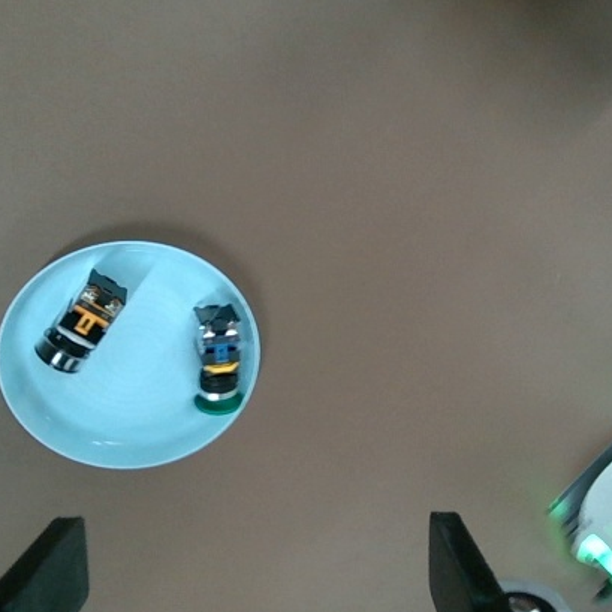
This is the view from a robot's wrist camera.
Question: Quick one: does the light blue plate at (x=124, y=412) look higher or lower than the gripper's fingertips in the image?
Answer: higher

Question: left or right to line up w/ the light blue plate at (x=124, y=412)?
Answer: left

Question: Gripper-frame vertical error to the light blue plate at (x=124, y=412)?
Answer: down: 4.7cm

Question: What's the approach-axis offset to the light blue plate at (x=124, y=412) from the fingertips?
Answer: 28.9cm

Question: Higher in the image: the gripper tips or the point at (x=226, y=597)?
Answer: the gripper tips

